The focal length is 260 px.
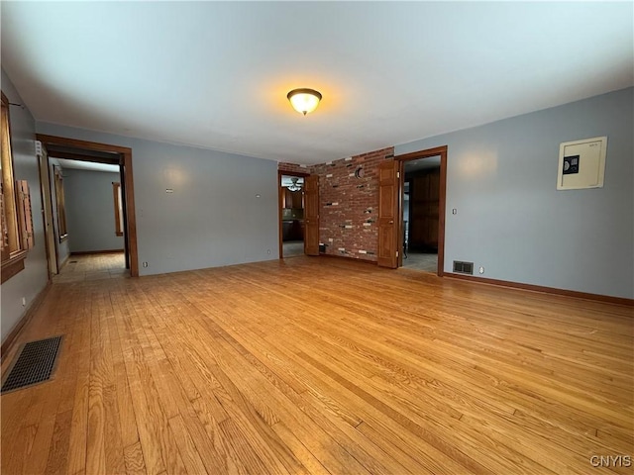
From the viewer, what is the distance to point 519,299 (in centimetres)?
333

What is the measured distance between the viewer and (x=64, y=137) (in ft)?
13.2

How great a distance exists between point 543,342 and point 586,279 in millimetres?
1856

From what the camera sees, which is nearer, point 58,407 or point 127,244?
point 58,407

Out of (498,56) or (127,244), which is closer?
(498,56)

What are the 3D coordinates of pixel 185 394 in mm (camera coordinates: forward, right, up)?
(1562, -783, -937)

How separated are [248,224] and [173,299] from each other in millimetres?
2970

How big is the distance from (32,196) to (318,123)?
3.89 m

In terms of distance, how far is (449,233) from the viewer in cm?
449

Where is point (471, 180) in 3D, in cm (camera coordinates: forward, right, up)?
(420, 247, 91)

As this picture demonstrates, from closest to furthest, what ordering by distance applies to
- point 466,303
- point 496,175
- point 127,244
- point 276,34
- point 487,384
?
point 487,384 → point 276,34 → point 466,303 → point 496,175 → point 127,244

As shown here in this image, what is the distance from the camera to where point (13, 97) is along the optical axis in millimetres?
2740

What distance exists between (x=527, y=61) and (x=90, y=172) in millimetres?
10195

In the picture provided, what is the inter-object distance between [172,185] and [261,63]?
3543 millimetres

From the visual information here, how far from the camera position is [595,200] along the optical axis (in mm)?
3180

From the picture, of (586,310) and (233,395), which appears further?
(586,310)

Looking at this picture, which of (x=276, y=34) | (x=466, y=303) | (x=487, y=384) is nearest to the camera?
(x=487, y=384)

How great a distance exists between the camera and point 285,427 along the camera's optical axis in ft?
4.30

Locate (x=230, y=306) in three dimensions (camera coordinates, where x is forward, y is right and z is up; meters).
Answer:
(3.11, -1.03, -0.82)

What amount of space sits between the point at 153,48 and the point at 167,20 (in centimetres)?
43

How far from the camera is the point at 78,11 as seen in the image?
1.76 metres

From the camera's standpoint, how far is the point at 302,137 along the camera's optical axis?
15.0 ft

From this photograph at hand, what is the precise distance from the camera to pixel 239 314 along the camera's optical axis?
9.36 feet
